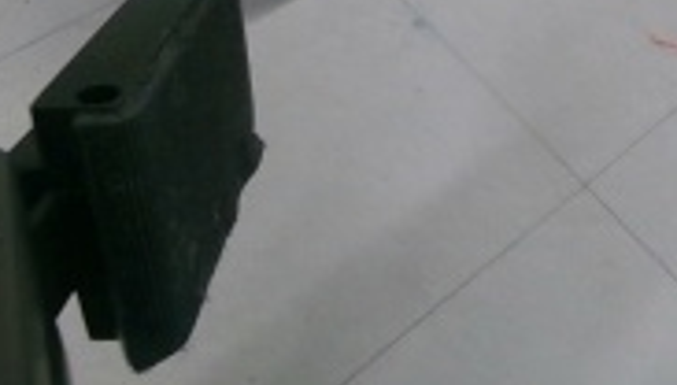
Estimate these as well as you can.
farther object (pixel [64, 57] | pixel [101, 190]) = pixel [64, 57]
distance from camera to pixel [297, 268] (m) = 0.151
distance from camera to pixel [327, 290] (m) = 0.149
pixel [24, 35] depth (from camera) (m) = 0.174
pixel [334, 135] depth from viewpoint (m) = 0.162
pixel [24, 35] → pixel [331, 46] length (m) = 0.063
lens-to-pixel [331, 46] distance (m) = 0.171
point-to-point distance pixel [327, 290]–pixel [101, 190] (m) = 0.074
